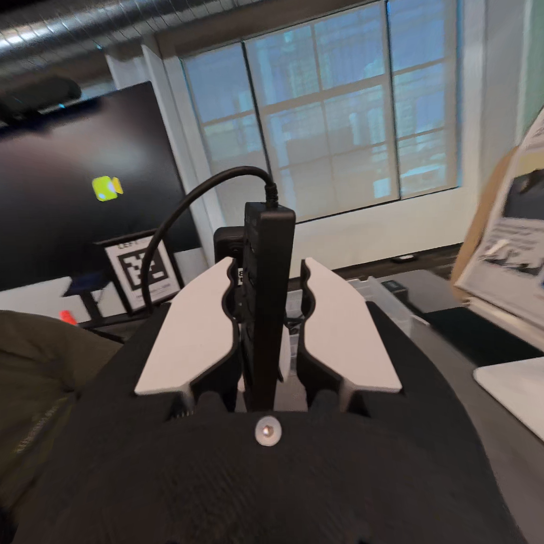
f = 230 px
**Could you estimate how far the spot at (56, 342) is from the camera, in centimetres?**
Roughly 36.4 centimetres.

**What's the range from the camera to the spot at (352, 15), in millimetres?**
Roughly 2386 millimetres.

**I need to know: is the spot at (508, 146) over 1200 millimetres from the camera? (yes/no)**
Yes.

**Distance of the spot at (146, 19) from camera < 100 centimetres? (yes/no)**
No.

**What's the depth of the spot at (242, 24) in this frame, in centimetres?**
Roughly 235.7 centimetres.

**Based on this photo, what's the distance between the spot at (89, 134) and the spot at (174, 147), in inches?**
Roughly 44.8 inches.

